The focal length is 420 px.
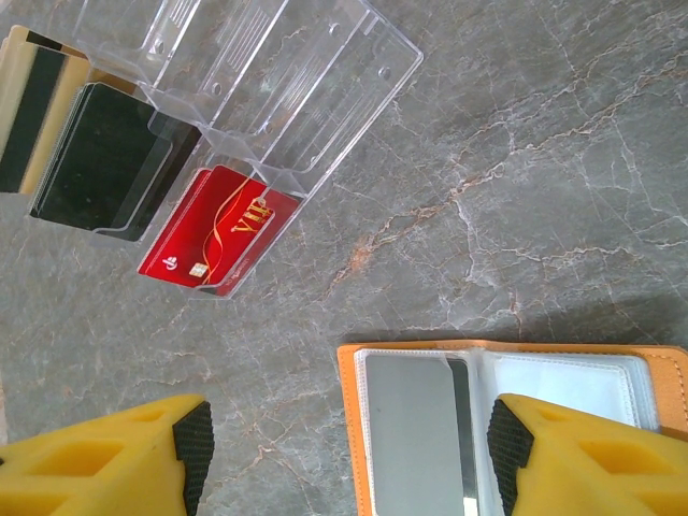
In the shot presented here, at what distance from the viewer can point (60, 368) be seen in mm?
434

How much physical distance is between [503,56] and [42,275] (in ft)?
1.608

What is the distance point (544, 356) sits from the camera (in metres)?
0.174

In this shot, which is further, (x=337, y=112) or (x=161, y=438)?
(x=337, y=112)

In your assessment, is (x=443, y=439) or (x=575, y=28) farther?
(x=443, y=439)

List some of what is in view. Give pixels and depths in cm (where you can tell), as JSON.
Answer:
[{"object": "clear tray", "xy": [321, 87]}, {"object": "card holder", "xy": [559, 376], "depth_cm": 16.8}]

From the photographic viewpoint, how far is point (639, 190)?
16.4 cm

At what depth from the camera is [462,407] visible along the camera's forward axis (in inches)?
7.65

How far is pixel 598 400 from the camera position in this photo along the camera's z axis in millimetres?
159

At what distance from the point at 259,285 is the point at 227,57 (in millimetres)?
155

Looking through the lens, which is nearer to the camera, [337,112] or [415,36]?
[415,36]

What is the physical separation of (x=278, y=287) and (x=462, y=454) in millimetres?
141

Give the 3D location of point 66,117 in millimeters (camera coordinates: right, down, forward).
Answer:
(-140, -68, 206)

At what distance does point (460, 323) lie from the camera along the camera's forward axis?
0.205 meters

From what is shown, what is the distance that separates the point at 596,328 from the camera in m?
0.173

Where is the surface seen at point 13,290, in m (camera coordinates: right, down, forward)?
(-0.395, 0.043, 0.491)

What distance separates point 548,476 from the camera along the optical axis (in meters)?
0.067

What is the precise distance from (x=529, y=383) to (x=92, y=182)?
23.8cm
